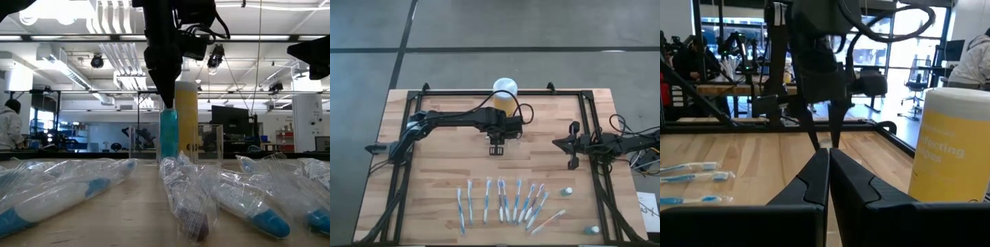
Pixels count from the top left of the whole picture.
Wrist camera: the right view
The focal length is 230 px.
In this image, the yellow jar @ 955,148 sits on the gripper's right.
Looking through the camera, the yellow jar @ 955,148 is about 29.7 cm away.
